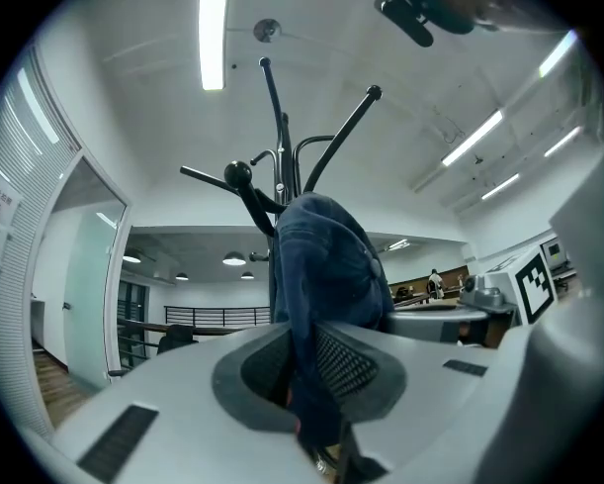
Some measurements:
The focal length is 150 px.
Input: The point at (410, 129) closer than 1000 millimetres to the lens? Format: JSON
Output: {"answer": false}
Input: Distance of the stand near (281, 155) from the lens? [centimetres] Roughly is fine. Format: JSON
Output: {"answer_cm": 25}
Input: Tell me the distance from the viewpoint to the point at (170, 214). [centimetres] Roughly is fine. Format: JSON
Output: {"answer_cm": 156}
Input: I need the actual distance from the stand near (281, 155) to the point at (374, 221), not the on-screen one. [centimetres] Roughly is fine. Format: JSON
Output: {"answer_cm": 250}
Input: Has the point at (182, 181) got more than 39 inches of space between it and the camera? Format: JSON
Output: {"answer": true}
